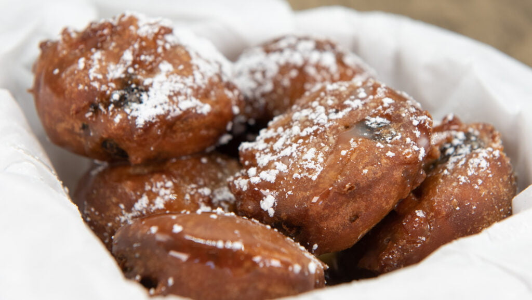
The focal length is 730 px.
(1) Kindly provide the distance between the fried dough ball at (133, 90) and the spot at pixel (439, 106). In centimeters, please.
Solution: 10.6 cm
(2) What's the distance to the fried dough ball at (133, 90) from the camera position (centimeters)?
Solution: 20.1 cm
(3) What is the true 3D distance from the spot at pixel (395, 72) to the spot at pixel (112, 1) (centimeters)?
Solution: 10.5 cm
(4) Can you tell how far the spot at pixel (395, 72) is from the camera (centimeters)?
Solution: 26.3 cm
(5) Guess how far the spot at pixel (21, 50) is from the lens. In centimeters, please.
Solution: 23.8 cm
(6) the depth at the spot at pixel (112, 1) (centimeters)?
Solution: 26.5 cm
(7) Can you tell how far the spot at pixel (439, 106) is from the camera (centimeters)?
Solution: 24.7 cm
